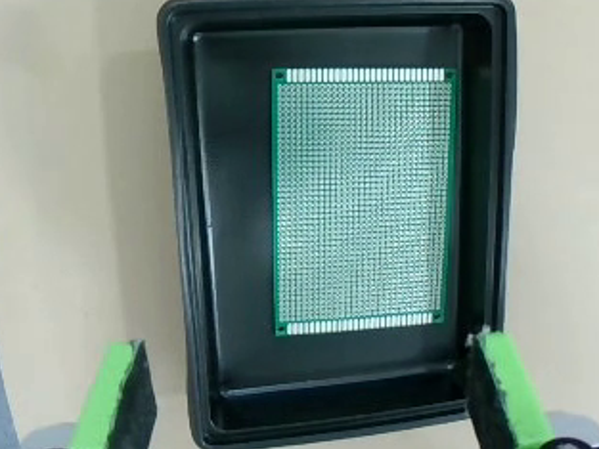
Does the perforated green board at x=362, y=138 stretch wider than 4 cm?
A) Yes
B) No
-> A
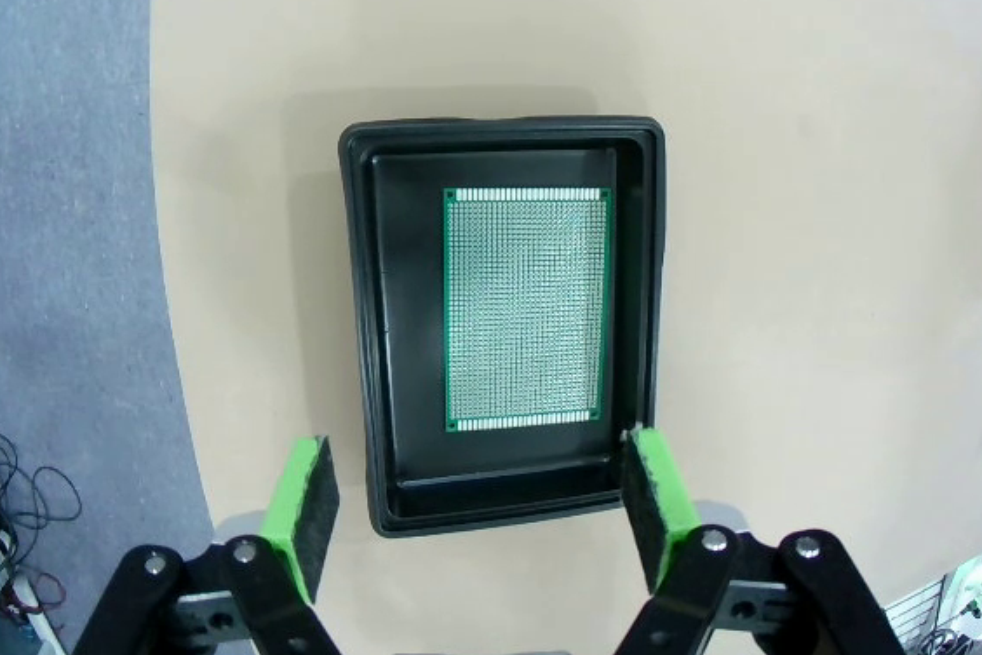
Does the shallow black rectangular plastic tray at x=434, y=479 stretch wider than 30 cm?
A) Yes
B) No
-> B
